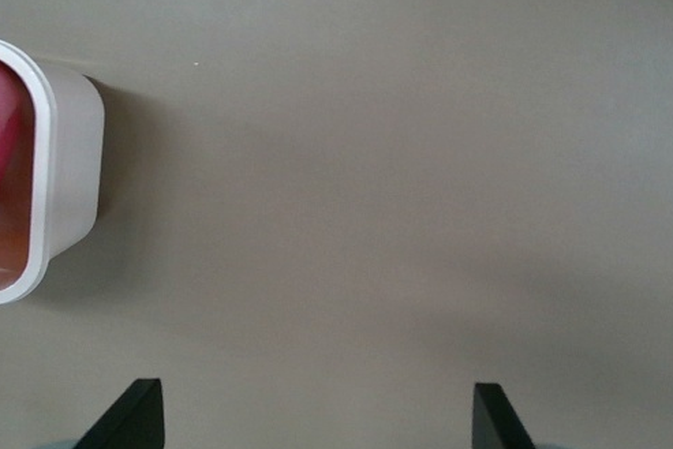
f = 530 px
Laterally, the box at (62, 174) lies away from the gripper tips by 25.5 cm left.
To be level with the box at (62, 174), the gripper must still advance 32.2 cm.
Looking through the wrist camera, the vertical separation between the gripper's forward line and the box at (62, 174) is 5.0 cm up.
